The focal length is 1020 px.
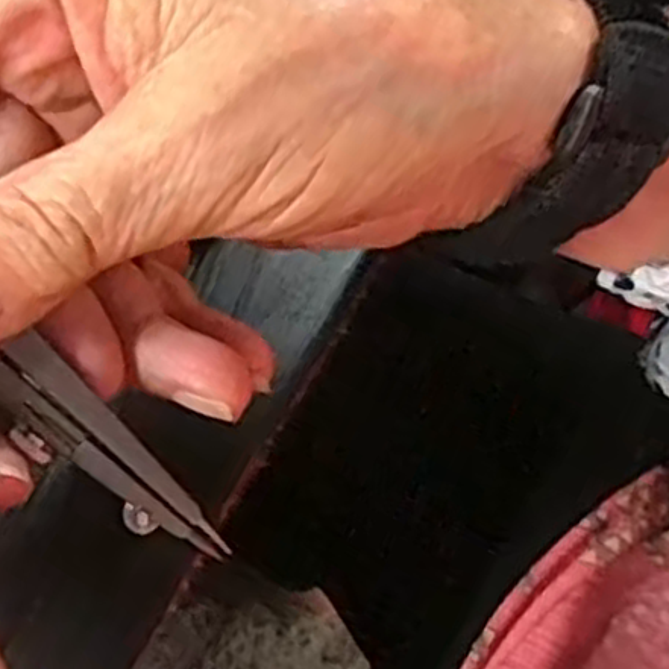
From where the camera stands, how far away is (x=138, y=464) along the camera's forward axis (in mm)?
169

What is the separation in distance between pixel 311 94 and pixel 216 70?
1.5 cm

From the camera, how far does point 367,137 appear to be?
0.515 feet

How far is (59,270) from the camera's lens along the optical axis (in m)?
0.154

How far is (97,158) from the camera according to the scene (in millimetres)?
152

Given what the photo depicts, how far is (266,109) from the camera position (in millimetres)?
151

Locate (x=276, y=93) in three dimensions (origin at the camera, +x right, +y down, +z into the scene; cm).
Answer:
(-0.9, -3.6, 15.2)

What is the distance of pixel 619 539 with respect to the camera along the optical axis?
337 millimetres

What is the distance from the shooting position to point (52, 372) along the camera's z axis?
166 millimetres

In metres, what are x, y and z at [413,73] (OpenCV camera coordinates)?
(0.012, -0.040, 0.157)

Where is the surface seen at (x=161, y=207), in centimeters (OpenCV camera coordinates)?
(-2.7, -2.0, 15.4)

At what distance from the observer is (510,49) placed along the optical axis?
0.167 meters

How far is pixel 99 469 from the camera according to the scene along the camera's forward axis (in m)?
0.167
